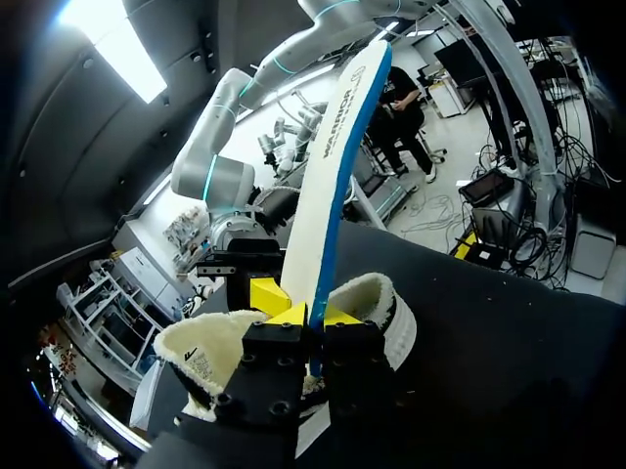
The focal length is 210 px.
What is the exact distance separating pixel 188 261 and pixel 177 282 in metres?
0.565

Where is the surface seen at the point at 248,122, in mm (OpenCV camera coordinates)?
(-1480, -2405, 4034)

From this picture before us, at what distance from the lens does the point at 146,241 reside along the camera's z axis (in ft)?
11.726

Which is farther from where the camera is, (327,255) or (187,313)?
(187,313)

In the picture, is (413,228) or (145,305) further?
(145,305)

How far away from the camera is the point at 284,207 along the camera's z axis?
1.255m

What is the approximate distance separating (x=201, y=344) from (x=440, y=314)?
0.182 meters

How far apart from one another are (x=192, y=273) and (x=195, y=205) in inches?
64.21

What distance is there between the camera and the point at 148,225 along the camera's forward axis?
12.459 feet

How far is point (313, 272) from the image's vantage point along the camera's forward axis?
0.111 m

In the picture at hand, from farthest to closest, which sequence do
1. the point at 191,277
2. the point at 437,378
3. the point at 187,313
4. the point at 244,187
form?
the point at 191,277 > the point at 187,313 > the point at 244,187 > the point at 437,378

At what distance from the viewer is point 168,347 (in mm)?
87

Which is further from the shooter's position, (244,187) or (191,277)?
(191,277)

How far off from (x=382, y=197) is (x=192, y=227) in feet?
13.759

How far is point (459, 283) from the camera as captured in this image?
14.3 centimetres

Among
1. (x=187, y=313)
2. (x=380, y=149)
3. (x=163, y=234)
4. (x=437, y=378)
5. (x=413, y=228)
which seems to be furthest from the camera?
(x=163, y=234)

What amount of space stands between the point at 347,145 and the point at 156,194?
209.03 inches

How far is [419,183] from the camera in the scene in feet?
6.177

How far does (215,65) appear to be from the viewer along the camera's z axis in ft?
7.824

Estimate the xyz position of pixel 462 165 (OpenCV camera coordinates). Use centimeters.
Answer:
(143.1, -62.4, 157.0)

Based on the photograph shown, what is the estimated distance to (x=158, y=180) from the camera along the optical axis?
11.790 feet

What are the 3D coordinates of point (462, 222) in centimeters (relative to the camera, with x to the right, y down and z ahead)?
(97.3, -4.9, 111.7)

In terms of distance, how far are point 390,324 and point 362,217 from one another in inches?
69.02
